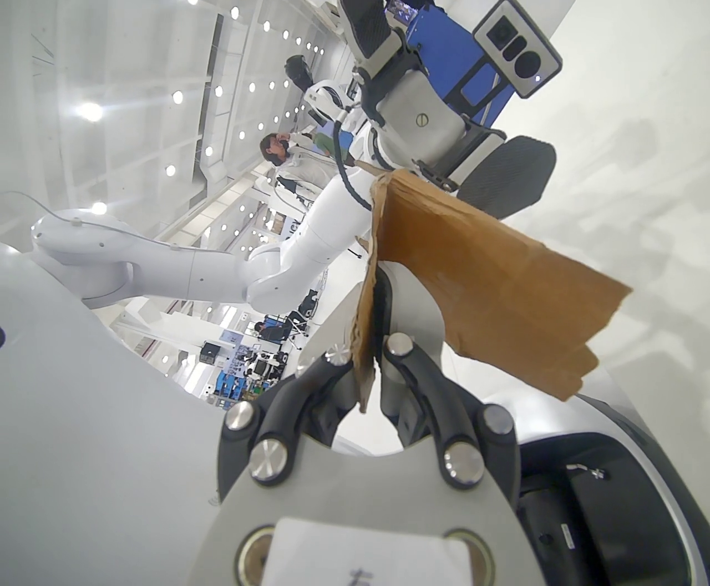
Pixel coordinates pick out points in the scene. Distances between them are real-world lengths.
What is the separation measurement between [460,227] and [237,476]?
112 mm

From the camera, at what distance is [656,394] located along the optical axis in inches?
7.06

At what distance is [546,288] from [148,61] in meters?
6.353

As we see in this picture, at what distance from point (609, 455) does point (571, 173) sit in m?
0.524

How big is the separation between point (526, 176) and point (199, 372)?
7339 mm

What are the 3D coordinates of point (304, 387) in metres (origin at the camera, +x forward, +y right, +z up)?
(0.077, -0.017, -0.030)

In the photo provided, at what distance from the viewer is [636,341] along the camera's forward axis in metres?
0.203

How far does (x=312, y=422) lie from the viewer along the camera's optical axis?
0.247ft

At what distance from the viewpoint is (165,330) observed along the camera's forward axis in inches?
225.72

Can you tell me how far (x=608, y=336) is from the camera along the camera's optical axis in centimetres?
22.3

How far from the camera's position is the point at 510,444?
0.065m

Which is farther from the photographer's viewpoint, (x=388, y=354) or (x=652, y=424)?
(x=652, y=424)

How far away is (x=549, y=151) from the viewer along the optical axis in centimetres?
15.0

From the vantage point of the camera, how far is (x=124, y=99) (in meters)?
3.883

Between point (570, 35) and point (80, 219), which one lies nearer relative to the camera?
point (80, 219)

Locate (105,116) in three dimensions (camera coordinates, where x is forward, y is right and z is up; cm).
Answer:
(375.3, -403.1, 261.8)

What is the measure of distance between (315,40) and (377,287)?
28.725 ft

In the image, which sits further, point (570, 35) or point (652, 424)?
point (570, 35)

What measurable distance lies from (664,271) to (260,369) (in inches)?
254.50

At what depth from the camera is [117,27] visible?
322.4 centimetres

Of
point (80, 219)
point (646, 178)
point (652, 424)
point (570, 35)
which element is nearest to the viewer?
point (652, 424)

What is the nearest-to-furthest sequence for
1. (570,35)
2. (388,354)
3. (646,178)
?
(388,354)
(646,178)
(570,35)

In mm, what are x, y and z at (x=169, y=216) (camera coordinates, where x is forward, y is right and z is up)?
(5939, -4480, 1571)
